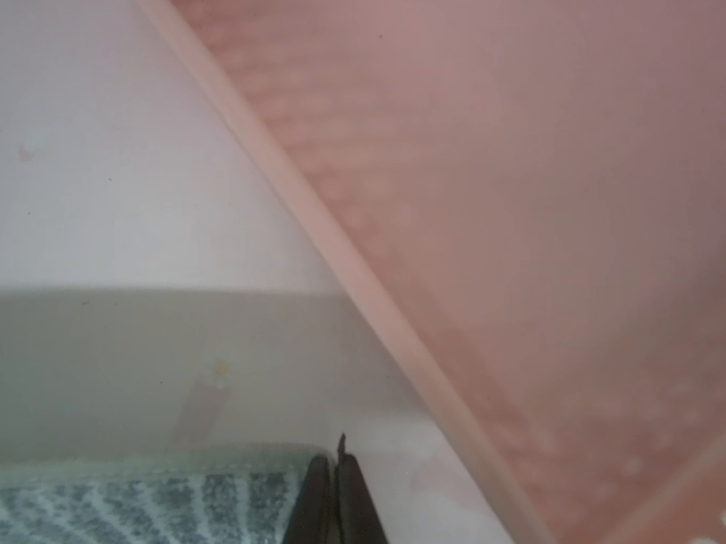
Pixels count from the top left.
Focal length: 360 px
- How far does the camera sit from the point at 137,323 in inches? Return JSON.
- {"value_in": 5.9}
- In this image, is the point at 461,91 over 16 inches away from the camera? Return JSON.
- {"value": false}
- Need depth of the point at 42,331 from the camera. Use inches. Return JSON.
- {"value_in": 5.8}
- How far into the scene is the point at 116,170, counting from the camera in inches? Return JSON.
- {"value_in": 6.2}
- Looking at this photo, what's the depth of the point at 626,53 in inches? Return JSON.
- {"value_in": 6.8}
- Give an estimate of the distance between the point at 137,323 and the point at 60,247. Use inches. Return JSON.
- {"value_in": 2.0}
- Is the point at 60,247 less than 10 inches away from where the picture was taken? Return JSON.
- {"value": true}
